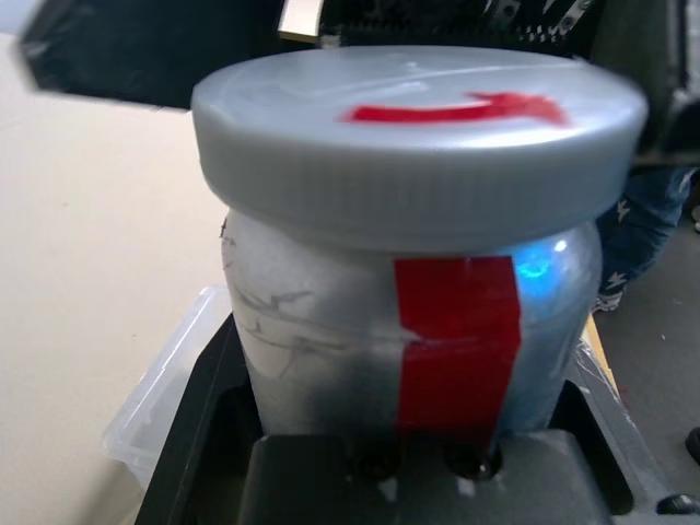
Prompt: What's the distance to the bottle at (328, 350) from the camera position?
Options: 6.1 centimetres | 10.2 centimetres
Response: 6.1 centimetres

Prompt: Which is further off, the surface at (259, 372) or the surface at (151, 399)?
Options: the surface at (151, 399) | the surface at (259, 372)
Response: the surface at (151, 399)

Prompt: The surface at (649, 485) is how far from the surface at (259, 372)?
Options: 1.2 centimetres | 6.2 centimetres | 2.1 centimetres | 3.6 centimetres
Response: 6.2 centimetres

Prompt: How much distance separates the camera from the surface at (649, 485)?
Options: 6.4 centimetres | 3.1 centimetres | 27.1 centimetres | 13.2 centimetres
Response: 6.4 centimetres

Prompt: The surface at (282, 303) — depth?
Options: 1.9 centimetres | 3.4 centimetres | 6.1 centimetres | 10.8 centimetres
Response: 6.1 centimetres

